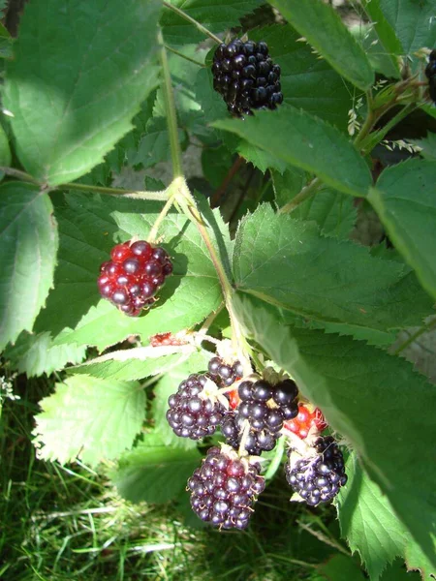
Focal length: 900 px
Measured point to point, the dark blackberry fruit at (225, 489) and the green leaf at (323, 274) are 6.2 centimeters apart.
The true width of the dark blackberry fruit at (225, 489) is 2.0 centimeters.
